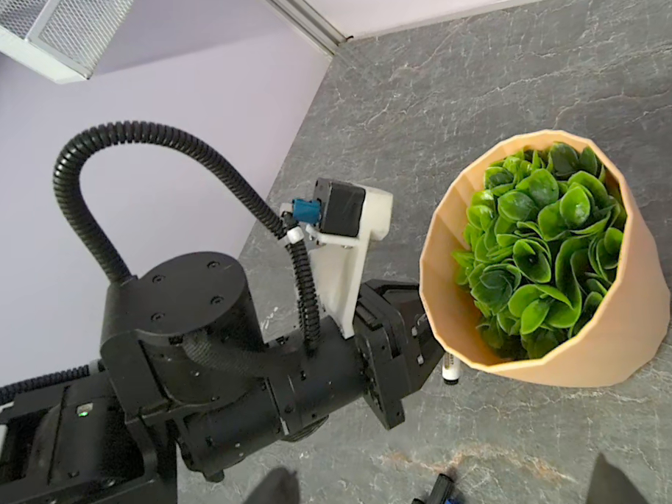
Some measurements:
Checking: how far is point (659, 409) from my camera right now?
0.282 meters.
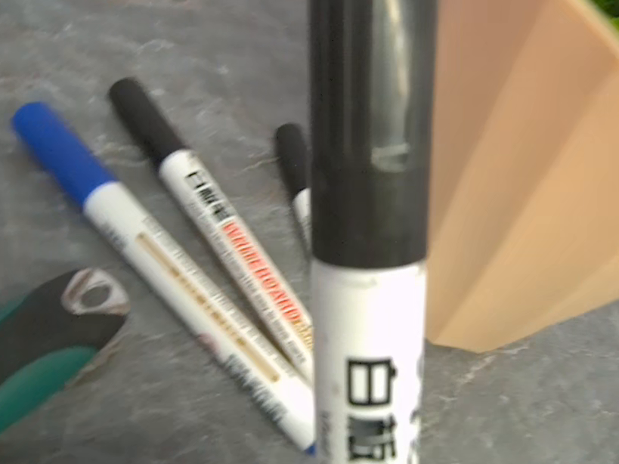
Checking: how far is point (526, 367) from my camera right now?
0.228 meters.
